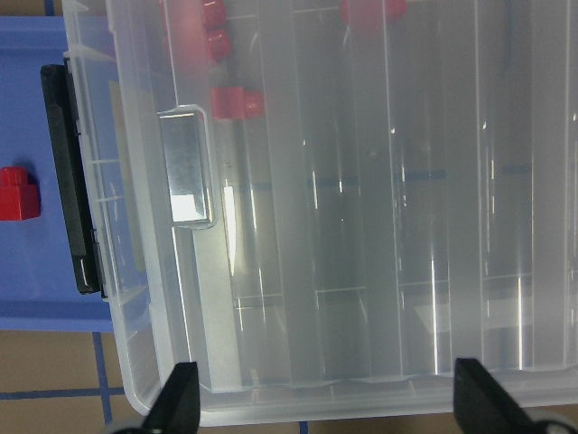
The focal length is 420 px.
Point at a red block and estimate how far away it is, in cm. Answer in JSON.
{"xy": [18, 192], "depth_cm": 44.0}
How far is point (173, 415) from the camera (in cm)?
11.6
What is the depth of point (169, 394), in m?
0.122
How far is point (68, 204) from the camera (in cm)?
32.3
